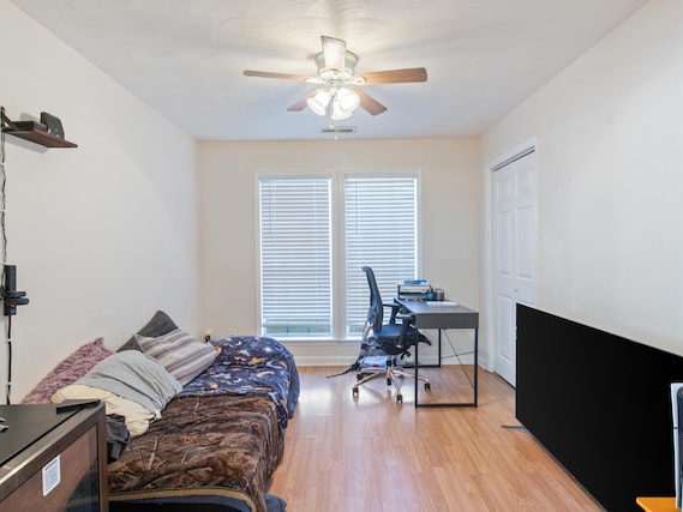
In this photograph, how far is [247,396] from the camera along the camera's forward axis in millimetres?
2372

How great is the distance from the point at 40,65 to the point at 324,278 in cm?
304

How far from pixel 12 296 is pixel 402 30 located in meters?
2.39

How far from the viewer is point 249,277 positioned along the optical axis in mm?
4309

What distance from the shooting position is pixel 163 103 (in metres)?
3.10

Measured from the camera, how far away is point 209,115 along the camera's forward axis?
3408 millimetres

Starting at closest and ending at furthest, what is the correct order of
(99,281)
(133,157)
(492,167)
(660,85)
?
(660,85), (99,281), (133,157), (492,167)

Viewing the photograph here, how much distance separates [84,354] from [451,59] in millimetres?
2919

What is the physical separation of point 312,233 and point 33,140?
9.05 ft

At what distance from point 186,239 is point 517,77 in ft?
10.9

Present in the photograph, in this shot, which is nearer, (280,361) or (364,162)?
(280,361)

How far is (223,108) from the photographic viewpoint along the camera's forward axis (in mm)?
3228

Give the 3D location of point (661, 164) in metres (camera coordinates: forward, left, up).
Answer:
(1.84, -1.55, 0.44)

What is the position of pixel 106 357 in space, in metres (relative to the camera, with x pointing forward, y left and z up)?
(2.28, 1.45, -0.63)

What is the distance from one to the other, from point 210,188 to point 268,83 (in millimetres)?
1904

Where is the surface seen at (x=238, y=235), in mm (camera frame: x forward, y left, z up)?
(4295, 1188, 233)

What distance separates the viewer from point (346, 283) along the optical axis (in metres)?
4.32

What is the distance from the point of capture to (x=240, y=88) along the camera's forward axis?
281 centimetres

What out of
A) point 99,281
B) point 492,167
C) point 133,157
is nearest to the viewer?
point 99,281

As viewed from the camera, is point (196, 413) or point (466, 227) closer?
point (196, 413)

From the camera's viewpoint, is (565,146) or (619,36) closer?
(619,36)

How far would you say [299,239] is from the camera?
4.33 m

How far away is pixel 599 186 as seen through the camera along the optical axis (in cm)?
231
